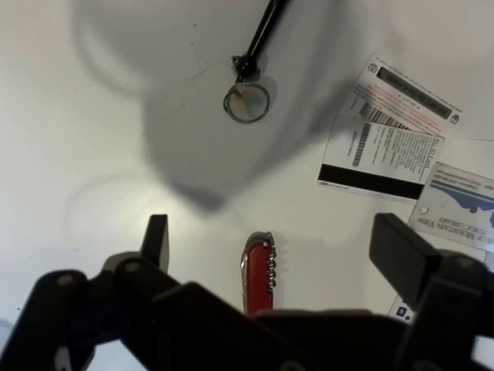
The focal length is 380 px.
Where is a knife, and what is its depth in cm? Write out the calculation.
Pixel: (258, 275)
Edges: (241, 273), (275, 273)
Apparent size = 275 − 241 = 34 px
True size ≈ 2.6 cm
Depth = focal length × true size / apparent size = 380 × 2.6 / 34 = 29.1 cm
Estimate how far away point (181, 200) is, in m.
0.283
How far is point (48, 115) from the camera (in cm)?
26.8
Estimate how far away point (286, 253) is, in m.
0.293
